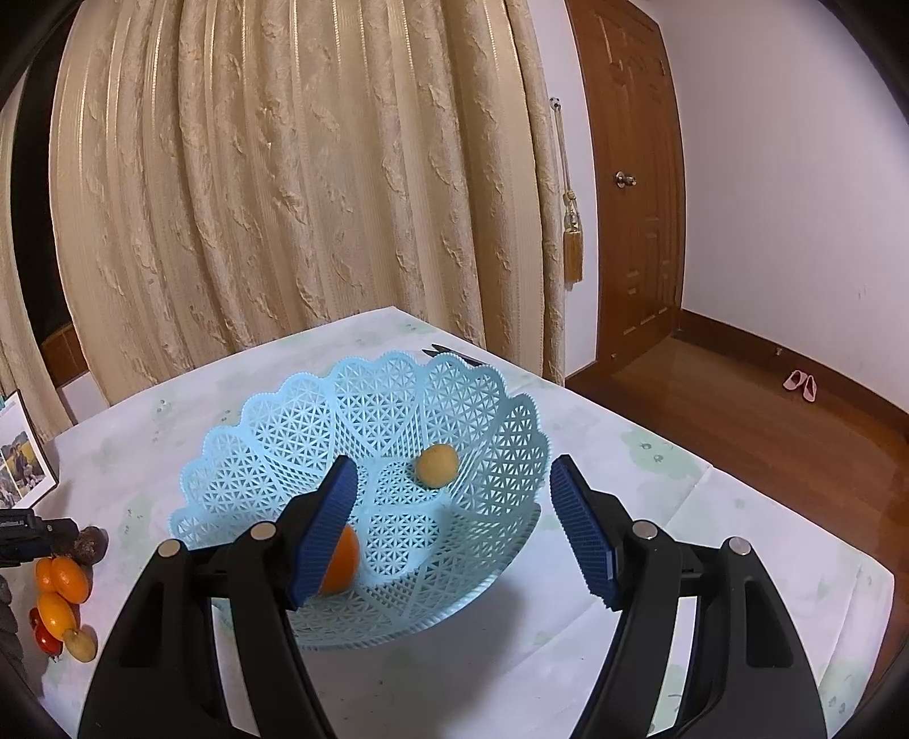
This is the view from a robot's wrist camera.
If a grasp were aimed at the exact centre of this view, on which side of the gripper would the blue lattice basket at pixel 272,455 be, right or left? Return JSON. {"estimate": "left"}
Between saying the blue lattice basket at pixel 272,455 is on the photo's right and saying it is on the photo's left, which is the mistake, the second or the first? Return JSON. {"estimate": "the first"}
